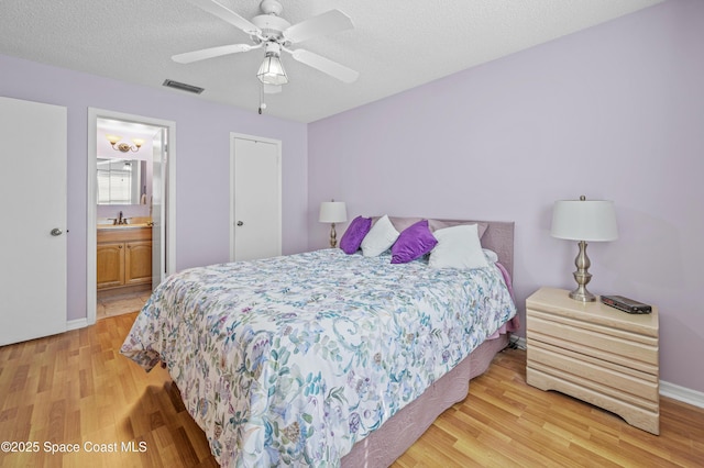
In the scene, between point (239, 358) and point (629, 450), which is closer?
point (239, 358)

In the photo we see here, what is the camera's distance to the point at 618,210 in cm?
214

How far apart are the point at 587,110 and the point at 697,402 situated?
1.98 m

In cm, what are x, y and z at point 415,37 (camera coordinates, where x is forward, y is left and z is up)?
(234, -47, 147)

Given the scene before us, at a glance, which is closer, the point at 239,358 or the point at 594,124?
the point at 239,358

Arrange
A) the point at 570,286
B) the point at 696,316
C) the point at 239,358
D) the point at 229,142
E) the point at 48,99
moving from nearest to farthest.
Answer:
the point at 239,358 → the point at 696,316 → the point at 570,286 → the point at 48,99 → the point at 229,142

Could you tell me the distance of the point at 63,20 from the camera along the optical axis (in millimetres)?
2154

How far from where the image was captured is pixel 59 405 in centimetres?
184

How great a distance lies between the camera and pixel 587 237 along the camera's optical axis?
1.92m

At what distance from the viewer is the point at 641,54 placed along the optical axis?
2045mm

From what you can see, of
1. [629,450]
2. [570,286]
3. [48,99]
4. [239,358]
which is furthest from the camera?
[48,99]

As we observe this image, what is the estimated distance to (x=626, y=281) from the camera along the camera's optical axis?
213cm

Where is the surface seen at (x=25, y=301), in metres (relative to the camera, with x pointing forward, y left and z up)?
(2.71, 2.83, -0.59)

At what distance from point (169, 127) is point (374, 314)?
3.40 metres

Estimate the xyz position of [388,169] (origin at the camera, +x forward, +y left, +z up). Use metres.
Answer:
(3.65, -0.43, 0.75)

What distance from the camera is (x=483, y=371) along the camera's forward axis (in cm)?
221

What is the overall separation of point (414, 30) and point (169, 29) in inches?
69.3

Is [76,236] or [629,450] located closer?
[629,450]

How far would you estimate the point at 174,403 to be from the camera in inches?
74.2

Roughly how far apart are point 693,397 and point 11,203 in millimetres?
5132

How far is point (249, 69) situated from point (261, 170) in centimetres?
158

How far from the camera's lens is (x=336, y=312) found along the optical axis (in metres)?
1.35

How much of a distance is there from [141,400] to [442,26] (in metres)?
3.15
